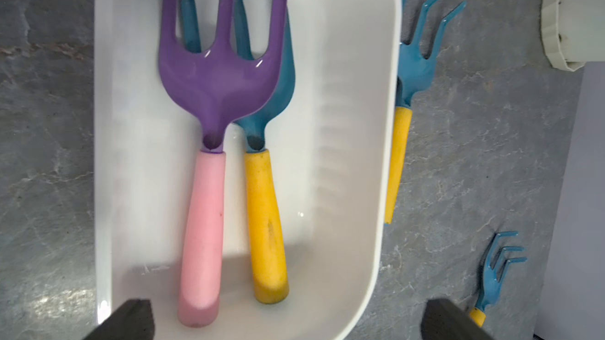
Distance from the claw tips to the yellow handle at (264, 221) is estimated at 11 centimeters.
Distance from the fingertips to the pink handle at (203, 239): 10 centimeters.
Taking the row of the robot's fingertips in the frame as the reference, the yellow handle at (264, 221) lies above it.
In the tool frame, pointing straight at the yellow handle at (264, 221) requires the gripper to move down.
